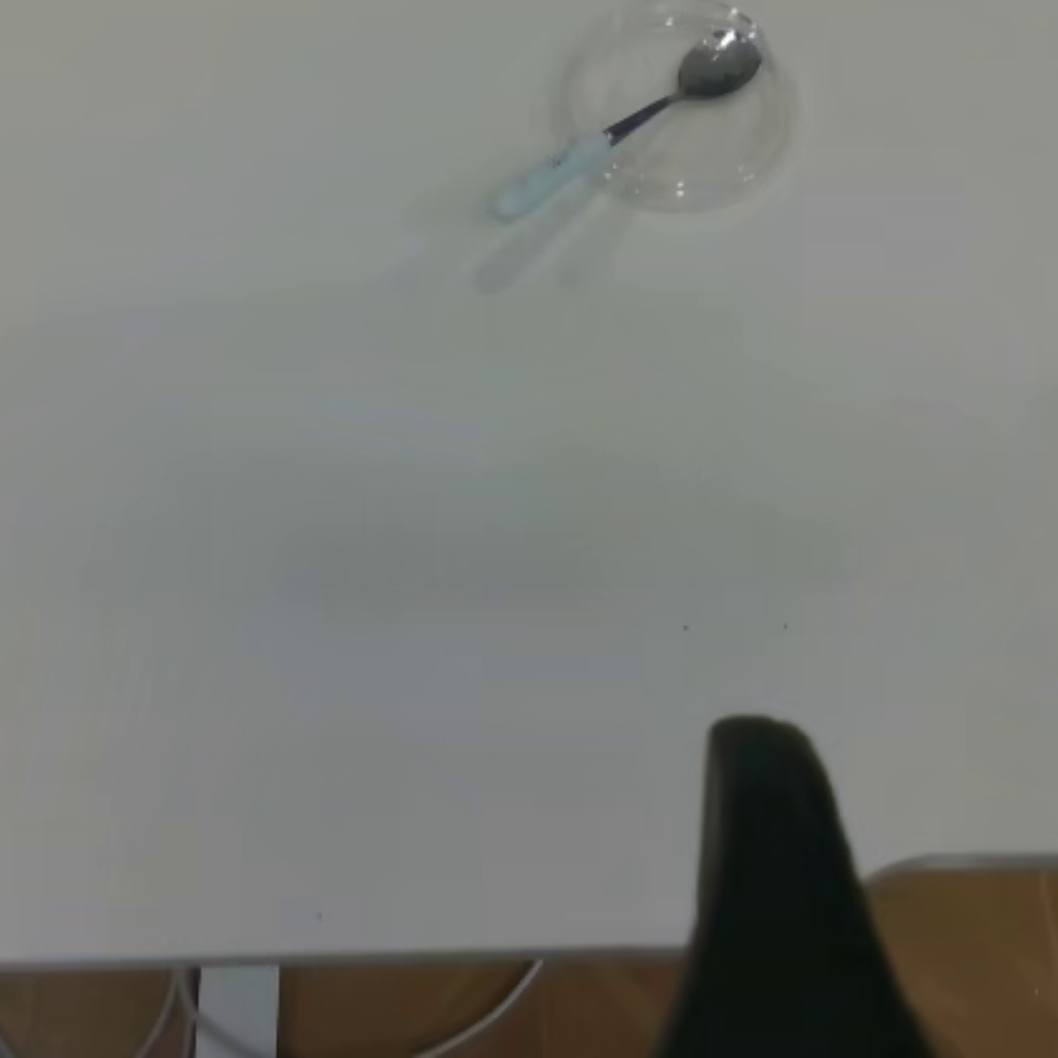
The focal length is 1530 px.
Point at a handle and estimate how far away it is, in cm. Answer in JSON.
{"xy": [586, 154], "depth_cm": 56.0}
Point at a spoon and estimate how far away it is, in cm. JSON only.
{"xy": [725, 59], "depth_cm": 57.7}
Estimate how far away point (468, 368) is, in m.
0.527
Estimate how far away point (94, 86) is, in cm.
57.9
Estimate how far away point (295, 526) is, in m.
0.503
